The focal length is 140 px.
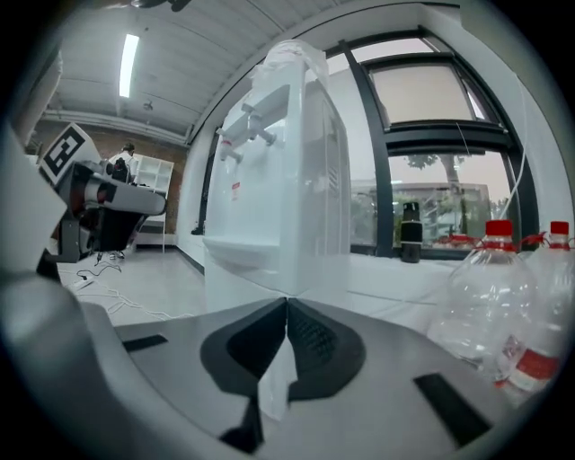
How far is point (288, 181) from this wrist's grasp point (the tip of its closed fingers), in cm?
12.3

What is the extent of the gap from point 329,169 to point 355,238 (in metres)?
0.606

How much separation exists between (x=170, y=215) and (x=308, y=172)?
3.628 metres

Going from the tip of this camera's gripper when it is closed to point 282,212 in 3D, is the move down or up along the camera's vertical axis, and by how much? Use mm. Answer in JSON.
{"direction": "up", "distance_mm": 75}

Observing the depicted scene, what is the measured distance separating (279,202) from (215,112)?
301.3 centimetres

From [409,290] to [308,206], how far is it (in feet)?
1.428

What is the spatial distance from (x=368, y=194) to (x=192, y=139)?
154.96 inches

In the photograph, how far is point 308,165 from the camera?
0.166m

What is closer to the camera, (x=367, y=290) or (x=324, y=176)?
(x=324, y=176)

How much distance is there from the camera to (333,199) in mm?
253

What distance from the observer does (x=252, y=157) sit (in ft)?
0.873

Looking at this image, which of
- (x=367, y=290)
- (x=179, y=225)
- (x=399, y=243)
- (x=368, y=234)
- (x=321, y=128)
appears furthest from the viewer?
(x=179, y=225)

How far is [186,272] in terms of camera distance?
1.249 meters

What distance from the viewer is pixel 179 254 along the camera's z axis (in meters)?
2.023

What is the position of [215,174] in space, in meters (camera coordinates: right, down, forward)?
(-0.196, -0.150, 0.320)

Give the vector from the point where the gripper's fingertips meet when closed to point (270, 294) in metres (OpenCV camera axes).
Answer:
(-0.017, 0.030, 0.061)

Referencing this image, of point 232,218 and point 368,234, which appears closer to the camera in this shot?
point 232,218

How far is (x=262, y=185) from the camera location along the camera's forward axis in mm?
231

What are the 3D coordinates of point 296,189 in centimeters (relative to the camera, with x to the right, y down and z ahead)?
(0.9, -4.8, 15.0)

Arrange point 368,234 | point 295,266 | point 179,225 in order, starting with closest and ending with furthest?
point 295,266, point 368,234, point 179,225

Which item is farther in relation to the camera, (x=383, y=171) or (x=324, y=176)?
(x=383, y=171)

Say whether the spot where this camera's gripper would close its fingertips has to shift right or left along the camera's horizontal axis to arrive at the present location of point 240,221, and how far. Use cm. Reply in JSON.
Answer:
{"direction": "left", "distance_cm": 9.2}

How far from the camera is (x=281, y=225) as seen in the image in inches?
6.27

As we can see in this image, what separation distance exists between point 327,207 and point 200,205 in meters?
2.599

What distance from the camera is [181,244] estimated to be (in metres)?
2.038

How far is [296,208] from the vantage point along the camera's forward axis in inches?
5.89

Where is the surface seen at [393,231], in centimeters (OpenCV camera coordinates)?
(49.8, 0.1, 55.8)
